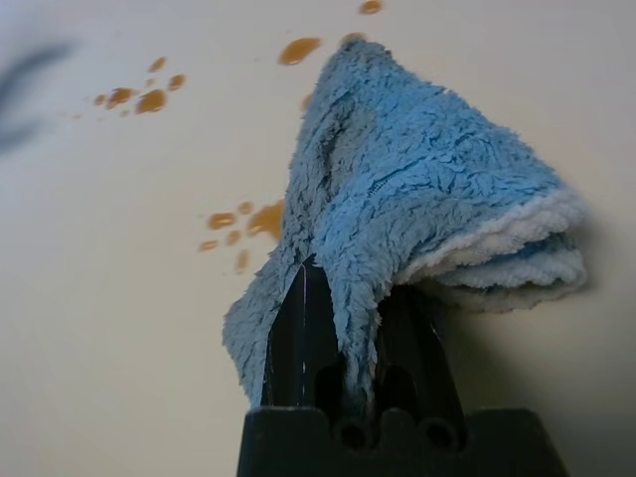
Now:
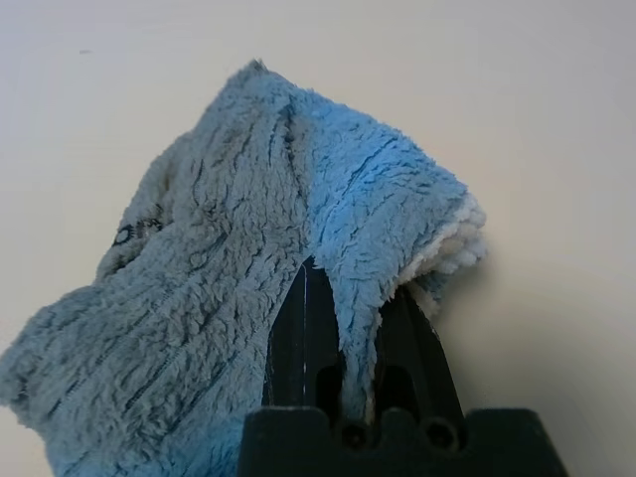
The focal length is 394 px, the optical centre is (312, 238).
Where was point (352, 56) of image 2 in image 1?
out of view
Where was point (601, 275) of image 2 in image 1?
out of view
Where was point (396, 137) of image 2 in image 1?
moved
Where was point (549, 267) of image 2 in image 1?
out of view
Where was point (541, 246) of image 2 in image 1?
out of view
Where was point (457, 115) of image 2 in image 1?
out of view
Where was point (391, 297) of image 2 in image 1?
on the gripper
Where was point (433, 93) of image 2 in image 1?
out of view
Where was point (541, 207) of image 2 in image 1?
out of view
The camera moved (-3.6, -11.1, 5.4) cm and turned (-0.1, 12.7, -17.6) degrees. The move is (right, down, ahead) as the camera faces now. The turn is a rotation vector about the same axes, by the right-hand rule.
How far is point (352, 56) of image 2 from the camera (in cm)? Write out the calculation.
In image 1: out of view, so can't triangulate
Depth by eye ≈ 19.8 cm
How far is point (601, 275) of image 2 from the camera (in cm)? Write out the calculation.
In image 1: out of view, so can't triangulate
Depth by eye ≈ 13.4 cm
